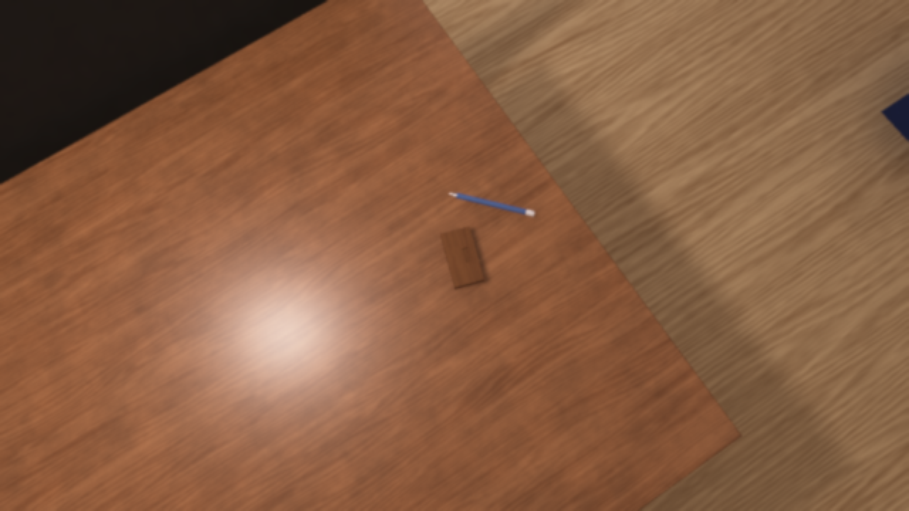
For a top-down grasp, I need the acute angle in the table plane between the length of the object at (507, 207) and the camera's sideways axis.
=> ~15 degrees
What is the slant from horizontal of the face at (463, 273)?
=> ~0 degrees
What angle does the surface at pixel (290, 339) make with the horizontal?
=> ~0 degrees
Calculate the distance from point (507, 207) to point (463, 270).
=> ~0.111 meters
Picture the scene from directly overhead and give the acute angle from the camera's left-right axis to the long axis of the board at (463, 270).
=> ~75 degrees
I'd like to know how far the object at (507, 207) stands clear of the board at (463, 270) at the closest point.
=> ~0.039 meters
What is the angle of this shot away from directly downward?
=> ~13 degrees
